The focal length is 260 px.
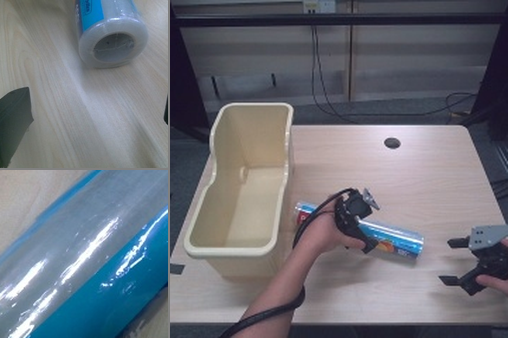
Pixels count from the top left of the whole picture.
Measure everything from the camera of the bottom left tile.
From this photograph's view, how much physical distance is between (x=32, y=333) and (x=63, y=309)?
1.2 centimetres

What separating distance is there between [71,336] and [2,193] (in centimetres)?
9.5

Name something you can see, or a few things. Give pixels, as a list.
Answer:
- roll [109,209]

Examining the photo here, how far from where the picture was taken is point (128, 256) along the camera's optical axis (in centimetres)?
8.2

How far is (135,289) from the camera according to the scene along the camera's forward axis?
82 millimetres

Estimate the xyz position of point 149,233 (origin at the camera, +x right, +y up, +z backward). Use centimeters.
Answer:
(2.0, 0.7, -8.4)

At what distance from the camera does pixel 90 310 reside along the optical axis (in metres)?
0.078

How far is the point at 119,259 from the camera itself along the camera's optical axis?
0.267ft

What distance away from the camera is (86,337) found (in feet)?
0.255

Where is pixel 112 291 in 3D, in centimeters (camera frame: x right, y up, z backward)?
(0.8, -1.1, -8.0)

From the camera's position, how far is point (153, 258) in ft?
0.273

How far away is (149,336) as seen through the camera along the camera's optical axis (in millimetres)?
135

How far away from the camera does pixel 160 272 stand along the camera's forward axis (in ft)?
0.277
